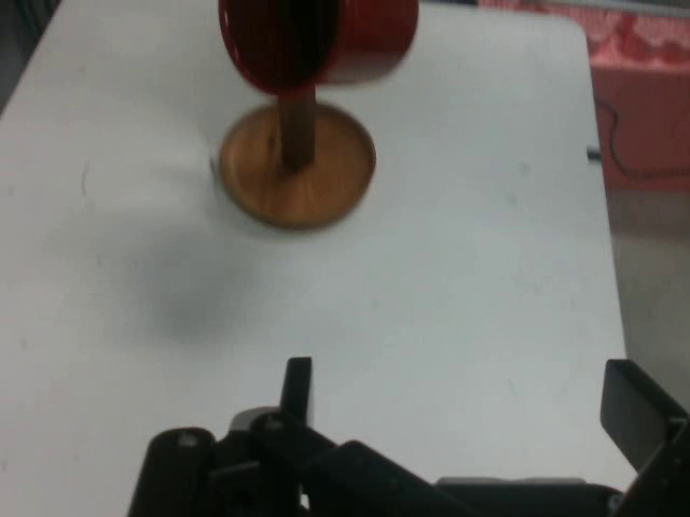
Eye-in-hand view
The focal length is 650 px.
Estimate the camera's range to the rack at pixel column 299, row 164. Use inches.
23.5 inches
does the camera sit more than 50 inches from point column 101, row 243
nope
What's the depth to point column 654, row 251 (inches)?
50.2 inches
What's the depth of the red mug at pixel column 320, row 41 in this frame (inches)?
18.5 inches
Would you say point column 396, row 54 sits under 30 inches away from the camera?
yep
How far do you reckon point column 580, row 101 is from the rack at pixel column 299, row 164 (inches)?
12.5 inches
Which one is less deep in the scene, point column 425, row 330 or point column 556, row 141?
point column 425, row 330
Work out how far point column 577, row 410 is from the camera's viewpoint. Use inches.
19.8 inches
